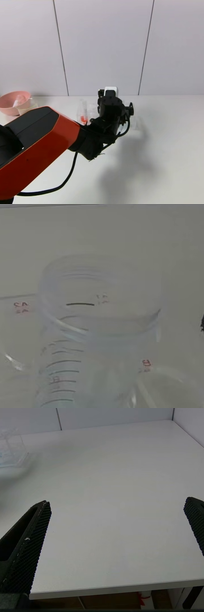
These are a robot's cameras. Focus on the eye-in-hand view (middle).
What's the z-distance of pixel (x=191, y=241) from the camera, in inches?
15 inches from the camera.
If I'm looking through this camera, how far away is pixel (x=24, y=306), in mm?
Roughly 265 millimeters from the viewpoint.
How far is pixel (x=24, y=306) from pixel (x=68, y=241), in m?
My estimate is 0.08 meters.
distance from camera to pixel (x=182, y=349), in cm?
Somewhere near 28 centimeters.
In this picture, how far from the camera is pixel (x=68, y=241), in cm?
Its depth is about 33 centimeters.
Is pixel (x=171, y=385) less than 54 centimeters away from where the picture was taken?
yep
